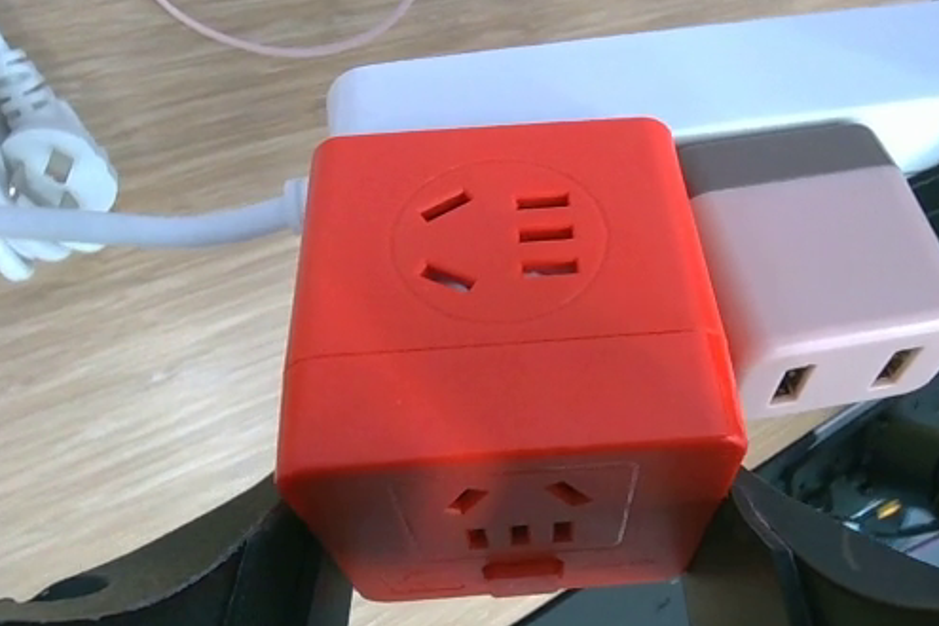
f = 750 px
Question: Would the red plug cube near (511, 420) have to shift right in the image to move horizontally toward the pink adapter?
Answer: Yes

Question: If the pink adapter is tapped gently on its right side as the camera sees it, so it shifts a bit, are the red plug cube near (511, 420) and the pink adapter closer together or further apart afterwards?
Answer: Closer together

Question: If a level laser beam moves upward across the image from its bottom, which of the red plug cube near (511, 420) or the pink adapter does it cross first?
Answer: The red plug cube

